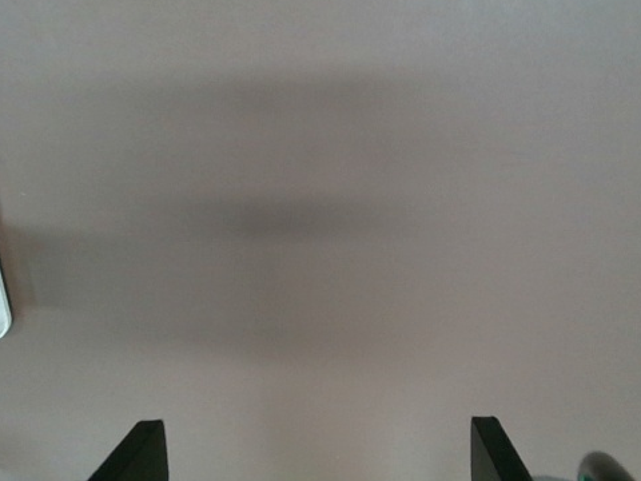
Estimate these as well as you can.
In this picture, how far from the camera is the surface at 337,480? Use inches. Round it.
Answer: approximately 24 in
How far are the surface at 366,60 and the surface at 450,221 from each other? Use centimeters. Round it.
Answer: approximately 16 cm
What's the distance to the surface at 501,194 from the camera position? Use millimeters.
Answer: approximately 455 mm
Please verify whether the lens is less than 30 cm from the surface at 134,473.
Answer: yes
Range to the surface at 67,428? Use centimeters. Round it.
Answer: approximately 65 cm
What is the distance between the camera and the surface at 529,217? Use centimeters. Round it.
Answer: approximately 46 cm
